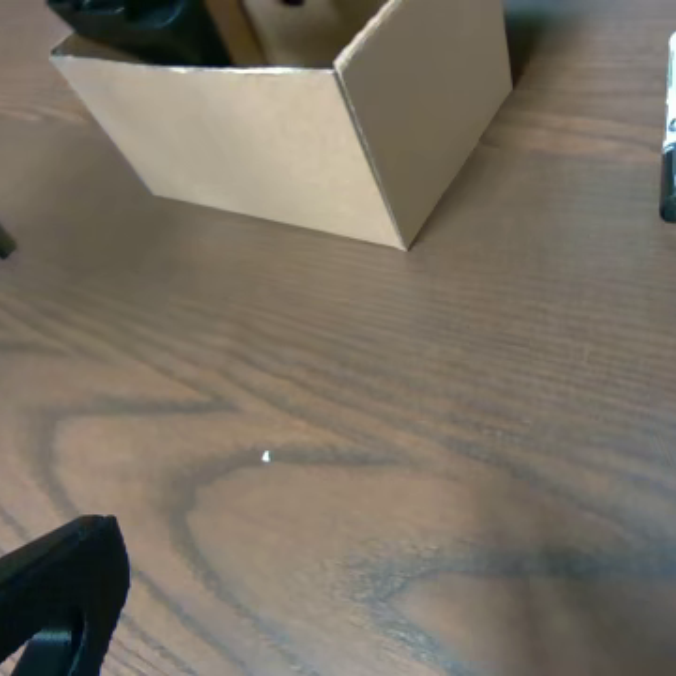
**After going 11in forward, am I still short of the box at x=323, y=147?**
no

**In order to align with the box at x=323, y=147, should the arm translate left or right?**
left

